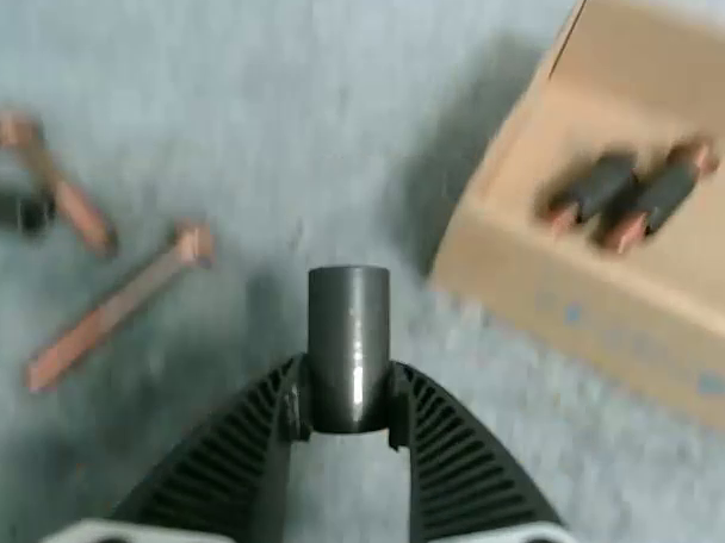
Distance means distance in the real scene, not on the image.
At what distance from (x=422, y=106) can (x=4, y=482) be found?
0.208 metres

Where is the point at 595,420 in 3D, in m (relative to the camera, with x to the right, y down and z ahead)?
(0.076, 0.049, 0.173)

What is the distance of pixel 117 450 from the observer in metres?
0.158

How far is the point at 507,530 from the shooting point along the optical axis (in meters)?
0.075

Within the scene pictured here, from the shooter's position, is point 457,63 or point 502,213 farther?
point 457,63

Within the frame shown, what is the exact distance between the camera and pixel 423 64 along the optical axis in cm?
26.2

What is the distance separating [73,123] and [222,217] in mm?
79

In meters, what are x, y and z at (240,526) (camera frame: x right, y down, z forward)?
(-0.017, 0.037, 0.078)

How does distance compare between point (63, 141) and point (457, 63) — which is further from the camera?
point (457, 63)

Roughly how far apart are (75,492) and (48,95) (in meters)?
0.166

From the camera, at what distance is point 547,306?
16.7 cm

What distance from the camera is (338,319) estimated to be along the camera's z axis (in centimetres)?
12.3

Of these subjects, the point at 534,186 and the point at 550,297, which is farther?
the point at 534,186

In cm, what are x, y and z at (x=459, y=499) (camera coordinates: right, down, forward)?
(1.5, 3.5, 8.3)

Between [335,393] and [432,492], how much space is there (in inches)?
1.55

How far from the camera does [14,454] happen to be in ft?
0.511

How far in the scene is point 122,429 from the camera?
0.161m

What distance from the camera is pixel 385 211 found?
0.695 feet

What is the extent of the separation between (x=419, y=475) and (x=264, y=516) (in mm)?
26

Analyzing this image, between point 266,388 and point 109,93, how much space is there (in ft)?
0.591

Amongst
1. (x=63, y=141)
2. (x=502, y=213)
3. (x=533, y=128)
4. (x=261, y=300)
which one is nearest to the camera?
(x=502, y=213)

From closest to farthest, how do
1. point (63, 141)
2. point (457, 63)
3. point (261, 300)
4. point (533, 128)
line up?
1. point (261, 300)
2. point (63, 141)
3. point (533, 128)
4. point (457, 63)

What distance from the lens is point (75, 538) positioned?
0.069m
